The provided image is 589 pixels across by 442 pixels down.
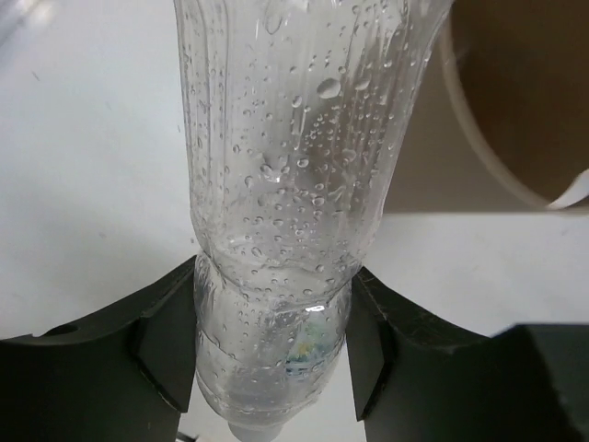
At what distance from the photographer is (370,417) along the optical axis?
98 millimetres

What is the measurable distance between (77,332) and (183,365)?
0.158ft

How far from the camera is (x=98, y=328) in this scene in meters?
0.074

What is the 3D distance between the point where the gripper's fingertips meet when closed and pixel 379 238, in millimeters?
331

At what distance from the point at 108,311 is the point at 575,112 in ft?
1.198

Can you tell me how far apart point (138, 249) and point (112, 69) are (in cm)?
18.6

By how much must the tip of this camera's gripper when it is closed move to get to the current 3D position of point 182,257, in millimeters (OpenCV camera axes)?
(-105, 18, 232)

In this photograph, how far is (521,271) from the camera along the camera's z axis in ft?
1.740

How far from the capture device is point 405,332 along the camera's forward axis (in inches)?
2.85

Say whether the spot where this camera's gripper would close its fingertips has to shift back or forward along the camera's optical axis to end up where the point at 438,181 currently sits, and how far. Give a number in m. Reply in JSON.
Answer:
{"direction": "forward", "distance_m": 0.095}

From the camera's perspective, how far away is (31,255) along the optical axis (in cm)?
33.9

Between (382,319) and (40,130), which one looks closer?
(382,319)

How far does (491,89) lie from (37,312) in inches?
19.08

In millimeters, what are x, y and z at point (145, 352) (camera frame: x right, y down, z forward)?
(-32, 29, 81)

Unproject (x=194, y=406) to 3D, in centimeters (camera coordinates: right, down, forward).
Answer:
(-9.8, 19.2, 37.9)

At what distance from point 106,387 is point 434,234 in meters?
0.479

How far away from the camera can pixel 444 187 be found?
0.245 meters

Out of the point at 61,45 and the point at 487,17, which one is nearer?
the point at 487,17

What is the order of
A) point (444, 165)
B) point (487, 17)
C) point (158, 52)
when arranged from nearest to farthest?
point (444, 165) < point (487, 17) < point (158, 52)

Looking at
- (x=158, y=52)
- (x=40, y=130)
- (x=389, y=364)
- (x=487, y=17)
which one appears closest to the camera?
(x=389, y=364)

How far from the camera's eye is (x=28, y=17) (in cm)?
35.4

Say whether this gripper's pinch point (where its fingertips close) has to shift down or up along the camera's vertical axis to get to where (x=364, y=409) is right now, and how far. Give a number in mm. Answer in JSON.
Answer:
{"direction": "down", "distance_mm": 37}

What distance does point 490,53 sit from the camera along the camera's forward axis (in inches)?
12.86

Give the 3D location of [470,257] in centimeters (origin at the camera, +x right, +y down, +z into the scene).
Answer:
(25.6, 4.6, 50.2)

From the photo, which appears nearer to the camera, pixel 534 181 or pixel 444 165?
pixel 444 165

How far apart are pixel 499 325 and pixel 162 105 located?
529 mm

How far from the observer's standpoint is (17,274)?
0.334 metres
